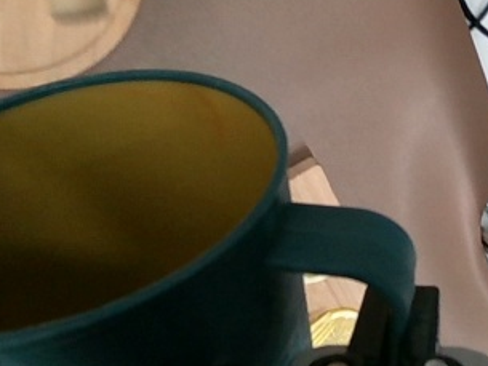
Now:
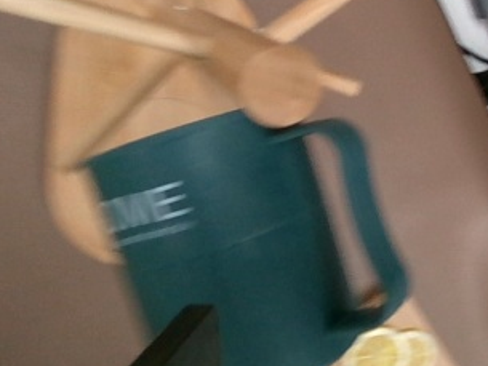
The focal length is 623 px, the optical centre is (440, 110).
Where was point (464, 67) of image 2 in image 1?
out of view
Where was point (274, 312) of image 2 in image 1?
moved
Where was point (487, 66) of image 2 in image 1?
out of view
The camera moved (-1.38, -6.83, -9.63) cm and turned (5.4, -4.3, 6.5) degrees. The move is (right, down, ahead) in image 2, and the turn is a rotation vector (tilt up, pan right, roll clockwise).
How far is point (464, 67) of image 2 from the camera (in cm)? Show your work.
Same point in image 1: out of view, so can't triangulate
Estimated depth: about 55.7 cm
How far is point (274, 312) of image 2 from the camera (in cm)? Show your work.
Same point in image 1: it moved, so can't triangulate
Estimated depth: about 19.2 cm
